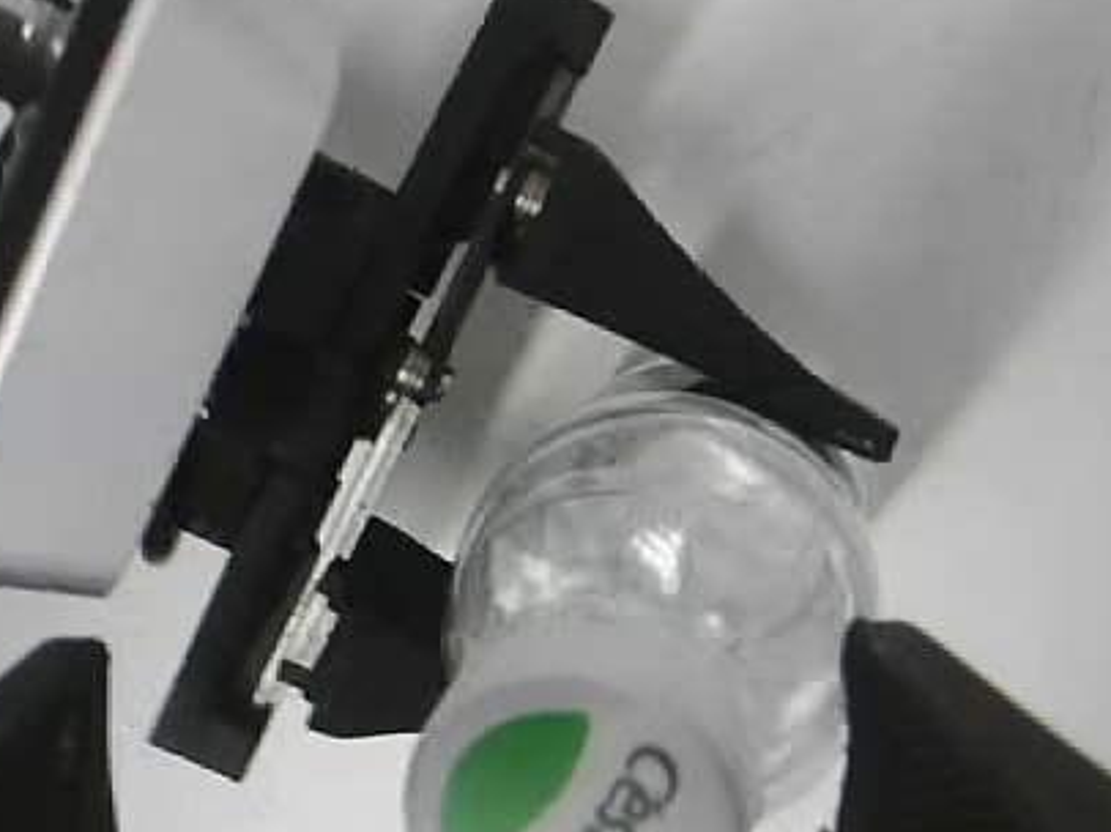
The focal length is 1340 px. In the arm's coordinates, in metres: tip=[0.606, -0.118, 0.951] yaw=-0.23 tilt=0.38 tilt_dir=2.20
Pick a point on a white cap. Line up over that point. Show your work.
White cap: at (573, 825)
Going straight down, the gripper lands at: (477, 736)
Gap right in the picture ≈ 0.010 m
Gap up in the picture ≈ -0.006 m
Picture right, in the arm's axes = (cos(yaw), sin(yaw)) = (cos(-0.23), sin(-0.23)) = (0.974, -0.228)
Picture up, in the arm's axes = (-sin(yaw), cos(yaw)) = (0.228, 0.974)
Move = gap right * picture right + gap up * picture up = 0.010 * (0.974, -0.228) + (-0.006) * (0.228, 0.974) = (0.008, -0.008) m
New position = tip + move = (0.606, -0.118) + (0.008, -0.008) = (0.614, -0.126) m
Length of the move = sqrt(0.008^2 + (-0.008)^2) = 0.011 m
Lined up already (within 0.02 m)? 0.011 < 0.02, so yes
